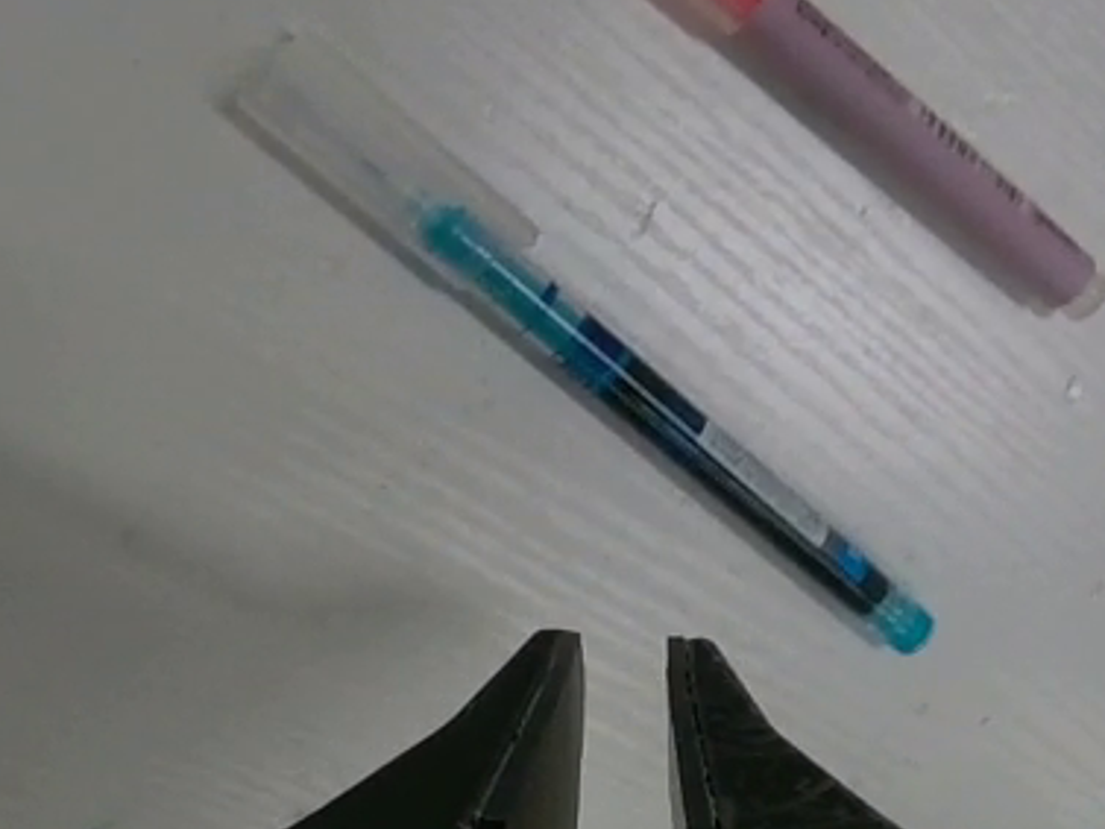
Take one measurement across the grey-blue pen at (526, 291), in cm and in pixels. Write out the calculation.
Actual size ≈ 14.2 cm
Opposite edges: (265, 63), (925, 640)
Apparent size = √((925 - 265)² + (640 - 63)²) = 877 px
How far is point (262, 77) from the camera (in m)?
0.158
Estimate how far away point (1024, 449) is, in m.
0.213
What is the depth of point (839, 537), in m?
0.200
